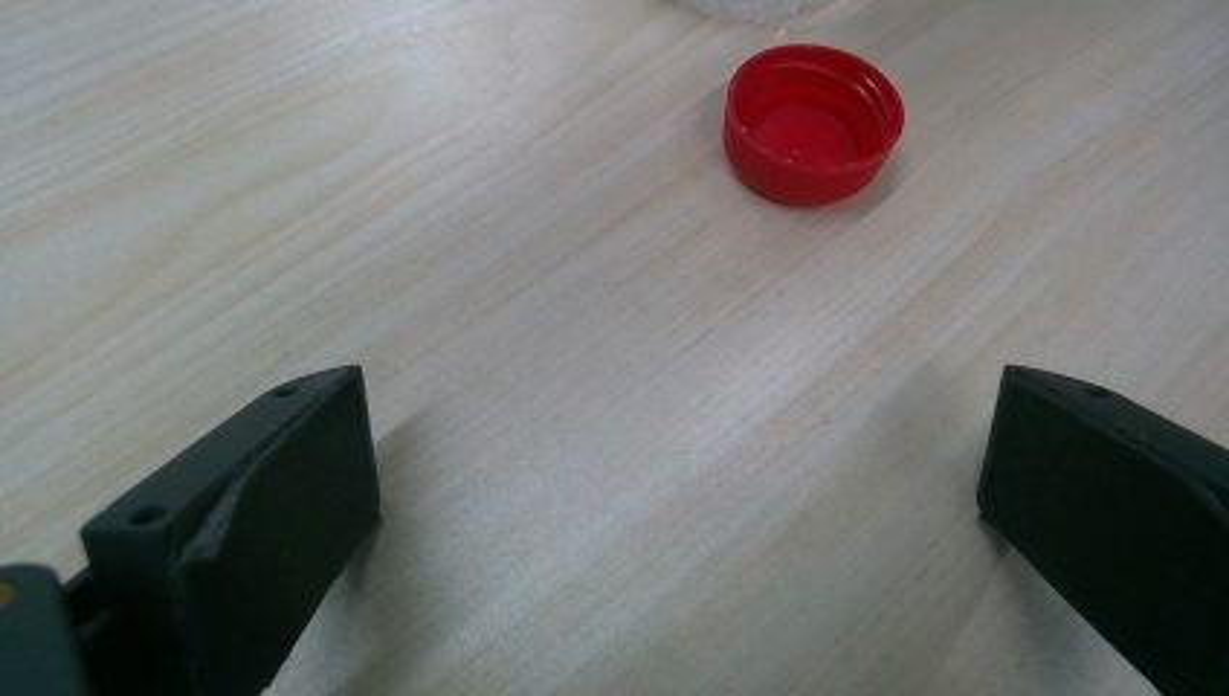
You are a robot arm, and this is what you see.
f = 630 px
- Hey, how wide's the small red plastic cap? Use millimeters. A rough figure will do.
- The true width of the small red plastic cap is 33 mm.
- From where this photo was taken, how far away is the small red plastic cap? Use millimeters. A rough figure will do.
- The small red plastic cap is at a depth of 128 mm.
